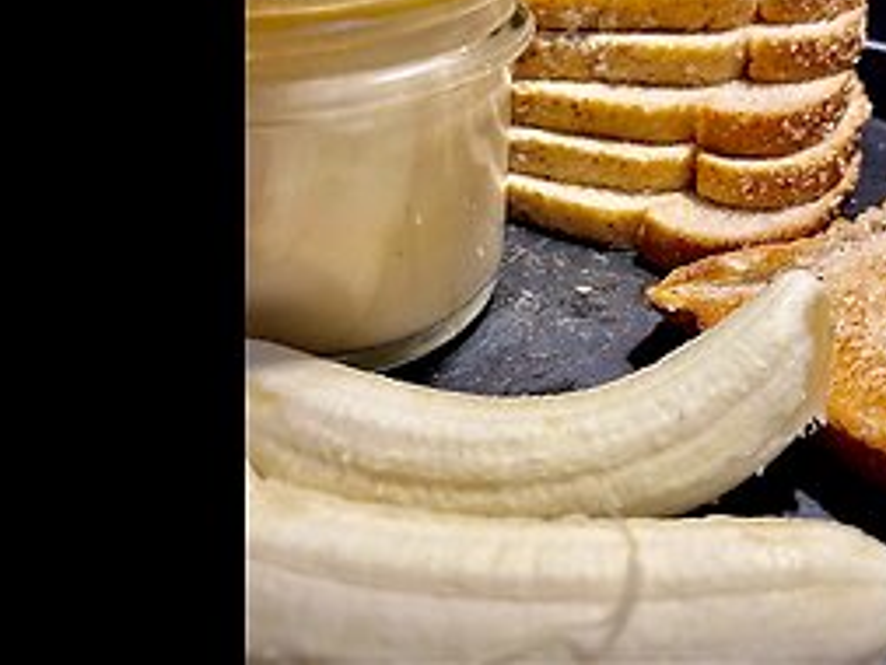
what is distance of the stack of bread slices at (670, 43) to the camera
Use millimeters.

About 523 mm from the camera.

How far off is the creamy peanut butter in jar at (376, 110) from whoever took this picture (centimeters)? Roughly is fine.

Depth: 42 cm.

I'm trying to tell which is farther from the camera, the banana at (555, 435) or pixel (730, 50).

pixel (730, 50)

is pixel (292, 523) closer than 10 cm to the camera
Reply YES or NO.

NO

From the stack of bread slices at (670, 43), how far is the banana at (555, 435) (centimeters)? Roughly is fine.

roughly 17 cm

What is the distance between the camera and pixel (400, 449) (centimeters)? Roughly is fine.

The camera is 37 cm from pixel (400, 449).

